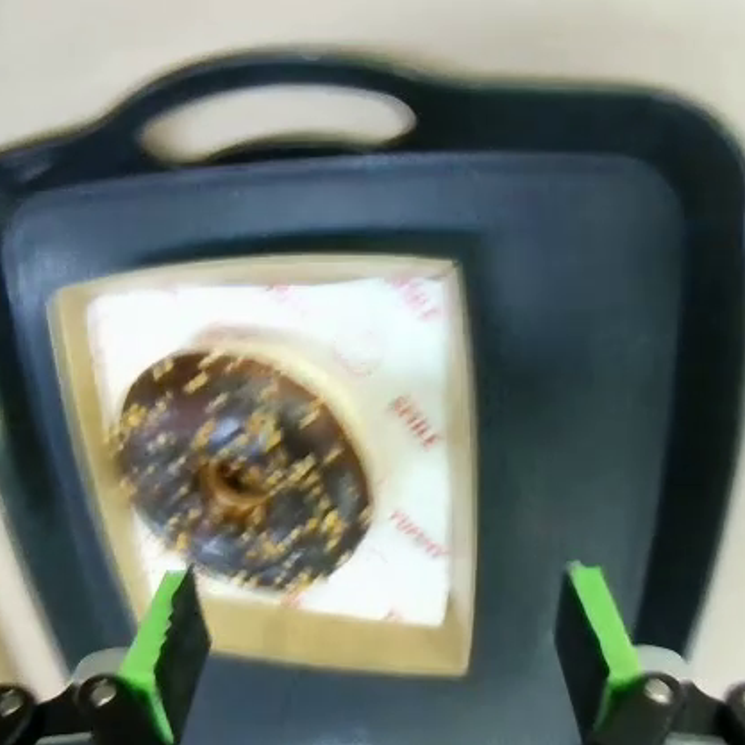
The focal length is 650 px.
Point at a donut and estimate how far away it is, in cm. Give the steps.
Location: (242, 467)
Endpoints: (129, 390), (352, 551)
Size in the image = √((352 − 129)² + (551 − 390)²) = 275 px
Physical size ≈ 8.9 cm
Depth = focal length × physical size / size in the image = 650 × 8.9 / 275 = 21.0 cm
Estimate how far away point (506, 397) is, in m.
0.212
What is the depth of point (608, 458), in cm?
21.2
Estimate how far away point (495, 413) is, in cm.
21.5
